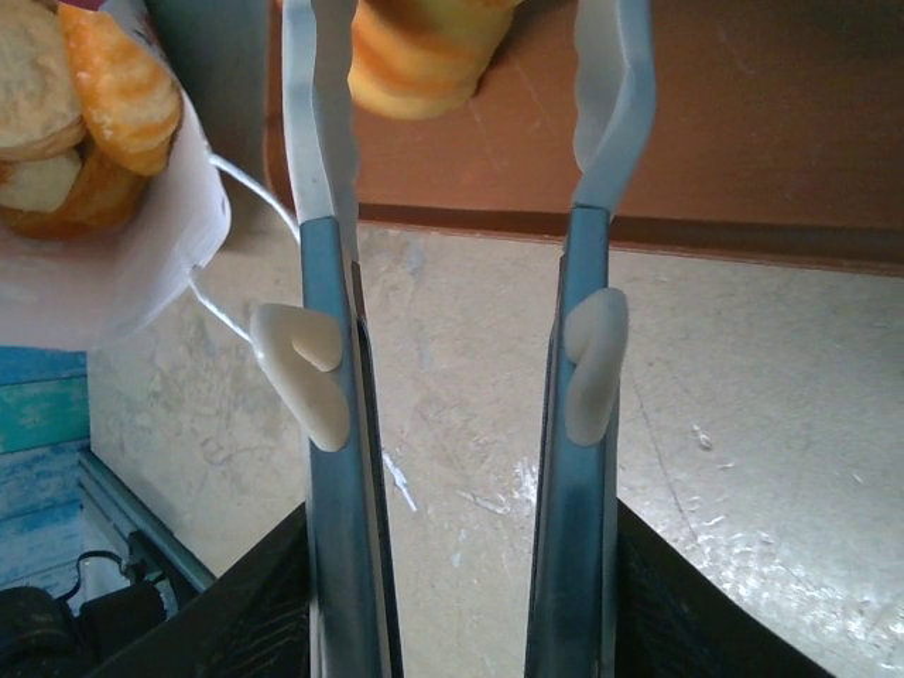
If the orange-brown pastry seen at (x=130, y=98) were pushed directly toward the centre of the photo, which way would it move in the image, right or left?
Right
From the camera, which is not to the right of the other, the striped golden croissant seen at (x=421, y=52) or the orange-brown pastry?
The orange-brown pastry
